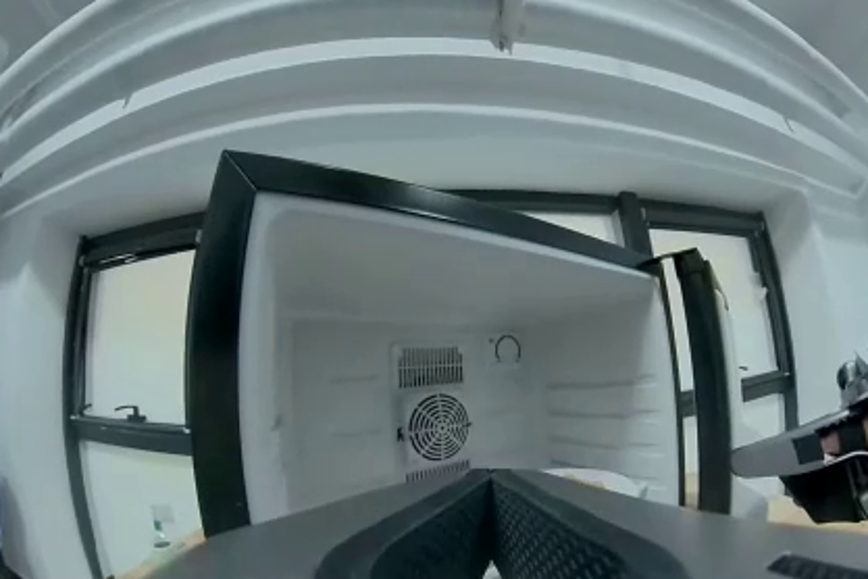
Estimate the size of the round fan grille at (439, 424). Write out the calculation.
Physical span ≈ 8.3 cm
Edge pixels: (422, 458), (453, 397)
Span in the image = sqrt((453 - 422)^2 + (458 - 397)^2) = 68 px
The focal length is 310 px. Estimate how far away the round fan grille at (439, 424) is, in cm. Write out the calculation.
Distance from the camera = focal length * physical span / span in the image = 310 * 8.3 / 68 = 37.8 cm
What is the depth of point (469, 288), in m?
0.284
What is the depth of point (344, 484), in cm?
30.3
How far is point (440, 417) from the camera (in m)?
0.370
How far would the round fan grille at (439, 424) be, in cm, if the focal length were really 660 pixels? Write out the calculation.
Distance from the camera = focal length * physical span / span in the image = 660 * 8.3 / 68 = 80.6 cm
